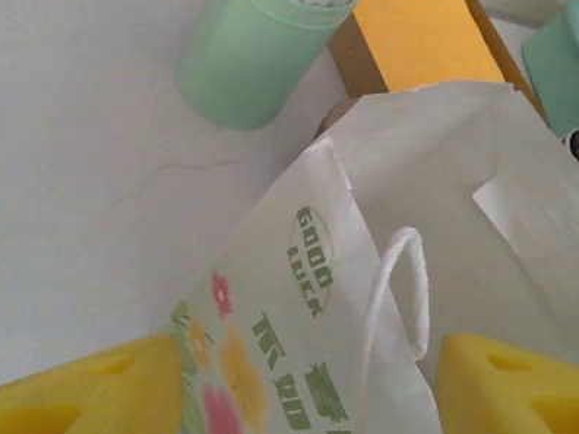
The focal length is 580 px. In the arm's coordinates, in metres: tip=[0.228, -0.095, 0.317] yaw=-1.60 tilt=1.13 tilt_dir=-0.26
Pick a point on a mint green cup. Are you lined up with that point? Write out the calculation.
Mint green cup: at (258, 41)
Going straight down, the gripper lands: below the picture
Offset right in the picture ≈ 0.055 m
Offset up in the picture ≈ 0.287 m
Picture right, in the arm's axes = (cos(yaw), sin(yaw)) = (cos(-1.60), sin(-1.60)) = (-0.029, -1.000)
Picture up, in the arm's axes = (-sin(yaw), cos(yaw)) = (1.000, -0.029)
Move = offset right × picture right + offset up × picture up = 0.055 × (-0.029, -1.000) + 0.287 × (1.000, -0.029) = (0.285, -0.063) m
Goal = tip + move = (0.228, -0.095) + (0.285, -0.063) = (0.513, -0.158) m
Length of the move = √(0.285² + (-0.063)²) = 0.292 m
Lined up (within 0.02 m)? 0.292 ≥ 0.02, so no
